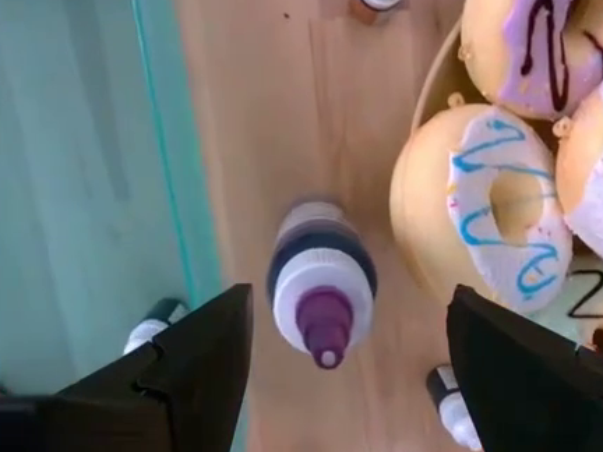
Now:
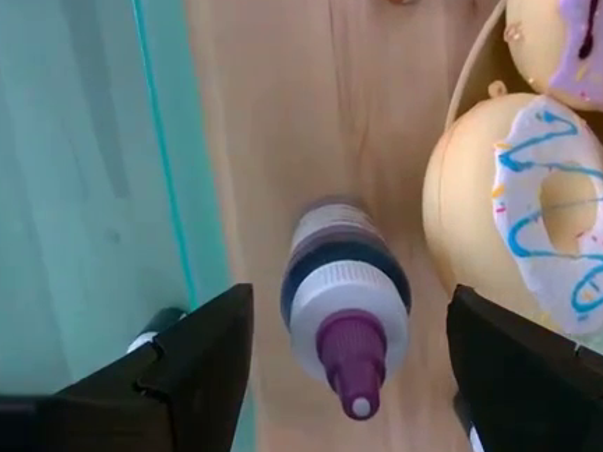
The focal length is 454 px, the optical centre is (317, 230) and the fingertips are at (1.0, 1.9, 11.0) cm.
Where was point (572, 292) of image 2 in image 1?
[518, 275]
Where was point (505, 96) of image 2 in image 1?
[462, 107]
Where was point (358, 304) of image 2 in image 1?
[330, 281]
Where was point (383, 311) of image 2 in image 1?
[351, 287]
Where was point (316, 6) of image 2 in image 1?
[297, 26]
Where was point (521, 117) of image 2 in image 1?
[472, 126]
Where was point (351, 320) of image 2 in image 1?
[324, 295]
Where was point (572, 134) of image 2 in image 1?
[520, 139]
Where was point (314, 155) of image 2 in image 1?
[297, 158]
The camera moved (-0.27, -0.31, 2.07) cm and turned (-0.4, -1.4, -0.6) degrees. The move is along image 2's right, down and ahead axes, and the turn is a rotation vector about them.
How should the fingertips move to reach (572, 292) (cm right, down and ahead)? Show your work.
Match in image 1: (518, 275)
Lens distortion: small
Corrected for the turn = (518, 275) rotated by (0.4, 1.4, 0.6) degrees = (531, 274)
Disparity in x = 531 - 572 = -41 px
Pixels from centre = 531 - 317 = 214 px
Depth = (focal length * move right - pixels from centre * move ahead) / disparity = (454 * (-0.27) - 214 * 2.07) / (-41) = (-122.58 - 442.98) / (-41) = -565.56 / (-41) = 13.8 cm
Right of the camera = (x - centre x) * depth / focal length = (572 - 317) * 13.8 / 454 = 7.8 cm
Down from the camera = (y - centre y) * depth / focal length = (292 - 230) * 13.8 / 454 = 1.9 cm
Offset = (right, down, depth) - fingertips = (7.8, 1.9, 13.8) - (1.0, 1.9, 11.0) = (6.8, 0.0, 2.8) cm
Is that point where the fingertips would close? no
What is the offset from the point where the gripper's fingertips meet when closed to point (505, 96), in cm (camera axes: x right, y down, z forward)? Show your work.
Match in image 1: (462, 107)
Lens distortion: small
Corrected for the turn = (462, 107) rotated by (0.4, 1.4, 0.6) degrees = (476, 104)
Disparity in x = 476 - 505 = -29 px
Pixels from centre = 476 - 317 = 159 px
Depth = (focal length * move right - pixels from centre * move ahead) / disparity = (454 * (-0.27) - 159 * 2.07) / (-29) = (-122.58 - 329.13) / (-29) = -451.71 / (-29) = 15.6 cm
Right of the camera = (x - centre x) * depth / focal length = (505 - 317) * 15.6 / 454 = 6.5 cm
Down from the camera = (y - centre y) * depth / focal length = (96 - 230) * 15.6 / 454 = -4.6 cm
Offset = (right, down, depth) - fingertips = (6.5, -4.6, 15.6) - (1.0, 1.9, 11.0) = (5.5, -6.5, 4.6) cm
Is that point where the fingertips would close? no
